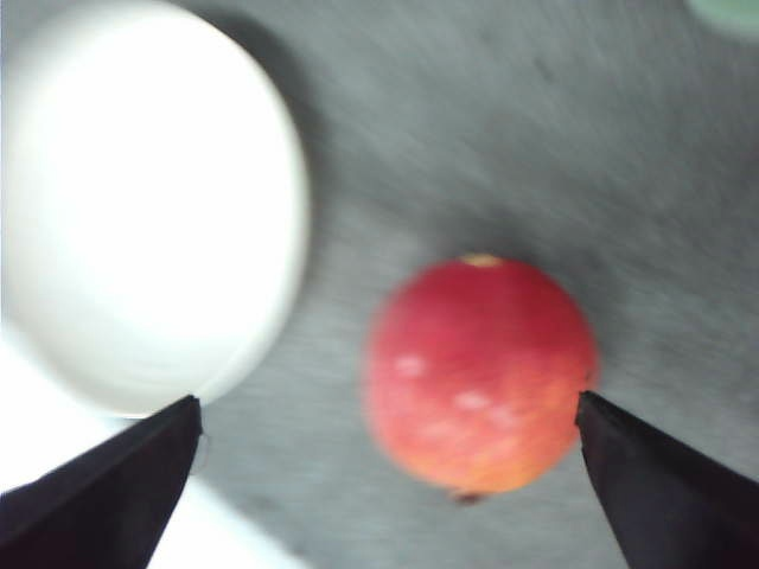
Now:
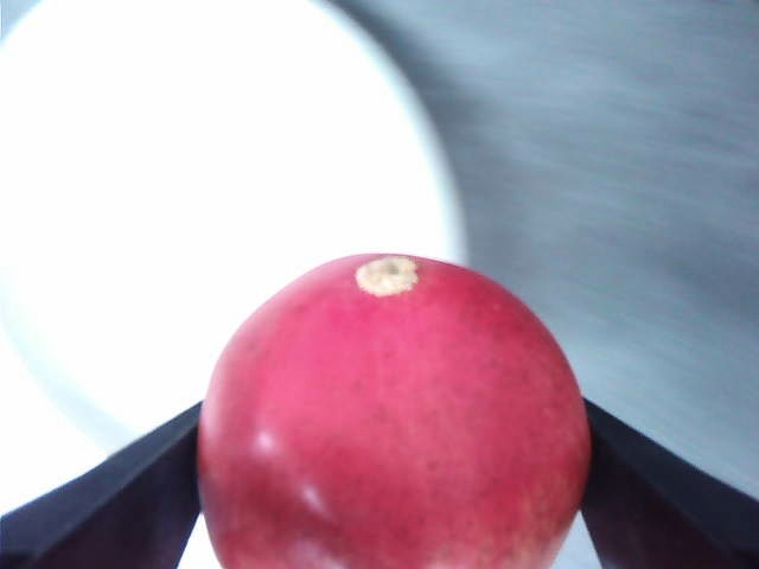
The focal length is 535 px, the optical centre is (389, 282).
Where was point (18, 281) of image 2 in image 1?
[8, 272]
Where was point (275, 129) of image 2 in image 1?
[171, 113]
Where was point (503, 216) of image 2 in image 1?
[339, 138]
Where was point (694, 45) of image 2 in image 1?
out of view
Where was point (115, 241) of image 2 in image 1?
[75, 229]
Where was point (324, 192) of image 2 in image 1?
[210, 152]
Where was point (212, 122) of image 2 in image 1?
[130, 120]
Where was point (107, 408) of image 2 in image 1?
[76, 365]
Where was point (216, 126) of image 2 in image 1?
[132, 122]
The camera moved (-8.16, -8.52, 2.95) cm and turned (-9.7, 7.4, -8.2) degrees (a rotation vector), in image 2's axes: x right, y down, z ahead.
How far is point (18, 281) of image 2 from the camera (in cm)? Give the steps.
Match in image 1: (8, 272)
Lens distortion: small
With the camera's turn undone = (8, 272) rotated by (9.7, -7.4, 8.2) degrees = (-107, 106)
Shift in y = 106 - 281 = -175 px
Pixels from centre = 106 - 282 = -176 px
Depth = (focal length · move down - pixels from centre · move ahead) / shift = (535 · (-8.52) - (-176) · 2.95) / (-175) = (-4558.2 - (-519.2)) / (-175) = -4039 / (-175) = 23.1 cm
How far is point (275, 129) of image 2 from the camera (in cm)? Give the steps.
Match in image 1: (171, 113)
Lens distortion: small
With the camera's turn undone = (171, 113) rotated by (9.7, -7.4, 8.2) degrees = (102, -49)
Shift in y = -49 - 129 = -178 px
Pixels from centre = -49 - 282 = -331 px
Depth = (focal length · move down - pixels from centre · move ahead) / shift = (535 · (-8.52) - (-331) · 2.95) / (-178) = (-4558.2 - (-976.45)) / (-178) = -3581.75 / (-178) = 20.1 cm
